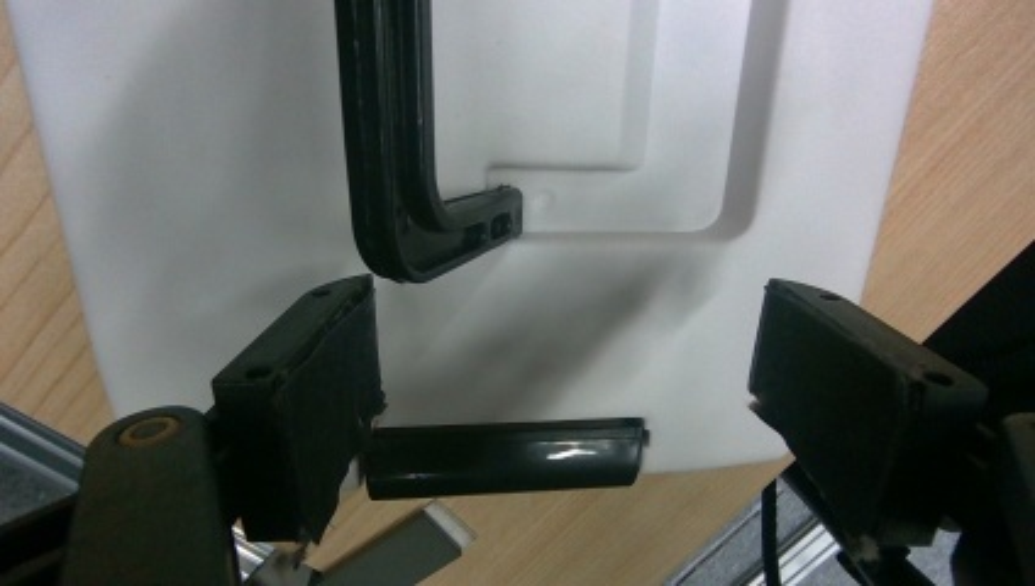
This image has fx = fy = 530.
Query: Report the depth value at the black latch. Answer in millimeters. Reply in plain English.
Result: It's about 128mm away.
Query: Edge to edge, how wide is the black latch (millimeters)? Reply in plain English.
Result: Just about 17mm.
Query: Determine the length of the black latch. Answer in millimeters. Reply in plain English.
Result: About 68mm, I think.
